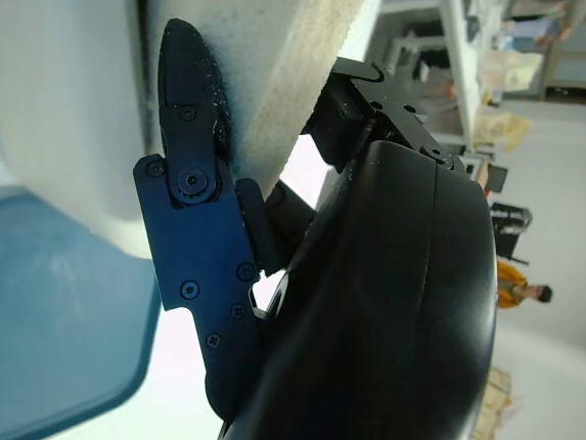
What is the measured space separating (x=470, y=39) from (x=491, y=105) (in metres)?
0.656

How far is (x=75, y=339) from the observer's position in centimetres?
30.5

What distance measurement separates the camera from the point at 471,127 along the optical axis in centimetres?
177.8

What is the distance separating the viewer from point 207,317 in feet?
0.228

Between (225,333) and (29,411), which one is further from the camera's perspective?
(29,411)

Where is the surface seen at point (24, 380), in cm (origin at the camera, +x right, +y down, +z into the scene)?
(-25.6, 15.3, 27.7)

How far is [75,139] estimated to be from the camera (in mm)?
140

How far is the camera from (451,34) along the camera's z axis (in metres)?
1.171

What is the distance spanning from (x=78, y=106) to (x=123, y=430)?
1.413 ft

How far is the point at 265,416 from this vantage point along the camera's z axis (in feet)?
0.182

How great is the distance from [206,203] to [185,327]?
0.400 metres

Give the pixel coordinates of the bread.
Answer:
[275, 63]

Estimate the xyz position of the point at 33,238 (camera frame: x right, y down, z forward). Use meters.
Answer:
(-0.221, 0.016, 0.249)

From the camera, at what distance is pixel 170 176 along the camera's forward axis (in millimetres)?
72

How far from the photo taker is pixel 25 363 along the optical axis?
0.273 m

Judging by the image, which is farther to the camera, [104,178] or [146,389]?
[146,389]

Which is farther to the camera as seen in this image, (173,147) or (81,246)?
(81,246)

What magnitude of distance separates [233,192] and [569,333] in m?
4.115
